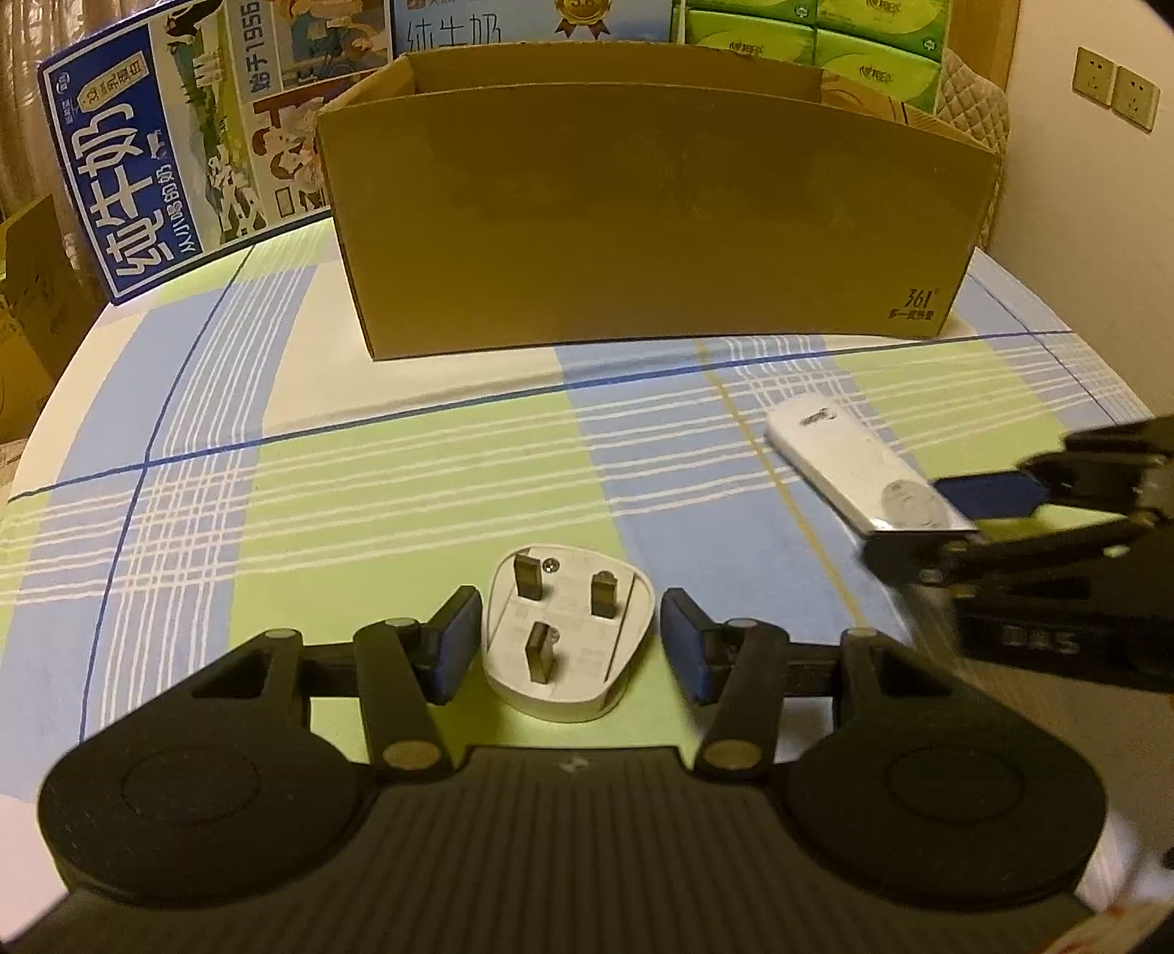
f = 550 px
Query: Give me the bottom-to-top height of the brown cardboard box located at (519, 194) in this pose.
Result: 5.0 in
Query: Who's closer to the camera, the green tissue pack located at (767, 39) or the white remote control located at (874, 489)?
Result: the white remote control
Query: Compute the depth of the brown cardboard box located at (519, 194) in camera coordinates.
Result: 7.8 in
